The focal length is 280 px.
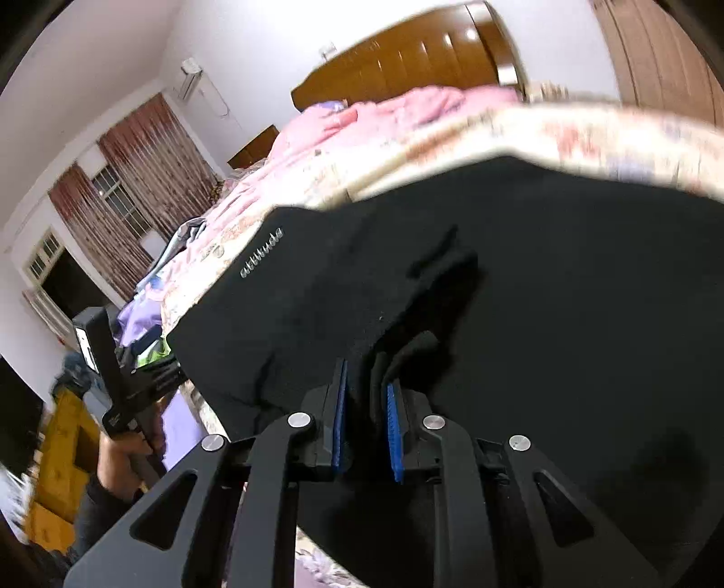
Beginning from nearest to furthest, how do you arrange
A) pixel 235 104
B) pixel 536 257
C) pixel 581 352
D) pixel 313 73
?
1. pixel 581 352
2. pixel 536 257
3. pixel 313 73
4. pixel 235 104

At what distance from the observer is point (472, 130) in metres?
0.350

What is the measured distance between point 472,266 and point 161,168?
4.711 m

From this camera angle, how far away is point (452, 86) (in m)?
1.219

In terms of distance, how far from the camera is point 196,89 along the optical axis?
249.0 centimetres

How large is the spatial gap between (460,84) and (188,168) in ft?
13.248

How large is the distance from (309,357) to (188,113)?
15.800 feet

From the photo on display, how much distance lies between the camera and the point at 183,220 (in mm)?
3518

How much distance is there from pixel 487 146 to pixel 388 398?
333 mm

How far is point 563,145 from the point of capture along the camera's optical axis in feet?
0.710

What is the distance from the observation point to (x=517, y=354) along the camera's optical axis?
0.111 m

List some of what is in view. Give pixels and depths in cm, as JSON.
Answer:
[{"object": "pants", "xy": [542, 294], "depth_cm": 12.1}]

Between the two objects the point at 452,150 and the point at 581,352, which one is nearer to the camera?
the point at 581,352

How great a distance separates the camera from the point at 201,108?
2790mm

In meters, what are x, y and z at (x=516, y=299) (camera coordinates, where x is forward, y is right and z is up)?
(0.128, 0.078, -0.001)

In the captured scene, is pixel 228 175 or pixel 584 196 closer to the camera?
pixel 584 196

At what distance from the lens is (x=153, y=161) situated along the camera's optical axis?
2964 mm

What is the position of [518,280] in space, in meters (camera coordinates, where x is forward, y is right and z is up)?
(0.134, 0.083, 0.009)
